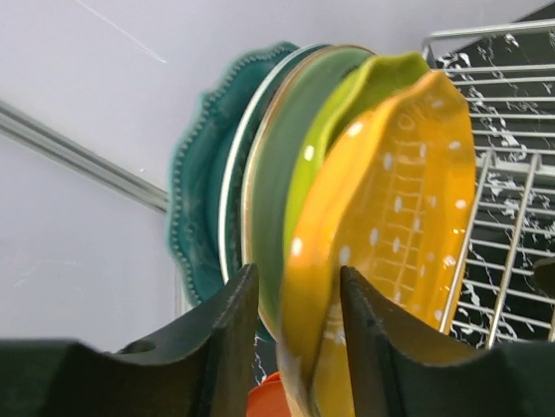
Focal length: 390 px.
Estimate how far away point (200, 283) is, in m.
0.23
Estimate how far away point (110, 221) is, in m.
0.65
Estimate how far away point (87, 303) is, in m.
0.56
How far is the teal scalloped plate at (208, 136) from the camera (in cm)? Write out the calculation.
Physical span ≈ 13.1 cm
Edges: (181, 271), (250, 52)
Span in the image = √((250 - 181)² + (271 - 52)²) = 230 px
Depth = focal length × physical span / span in the image = 390 × 13.1 / 230 = 22.2 cm
